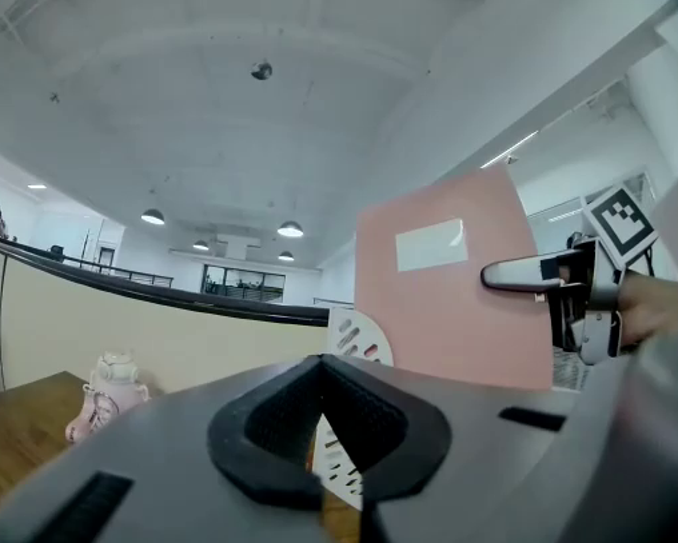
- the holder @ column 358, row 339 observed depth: 27 centimeters
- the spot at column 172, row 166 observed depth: 288 centimeters
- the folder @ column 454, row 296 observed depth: 22 centimeters
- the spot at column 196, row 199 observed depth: 404 centimeters
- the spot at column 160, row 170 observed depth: 289 centimeters
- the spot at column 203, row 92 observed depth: 172 centimeters
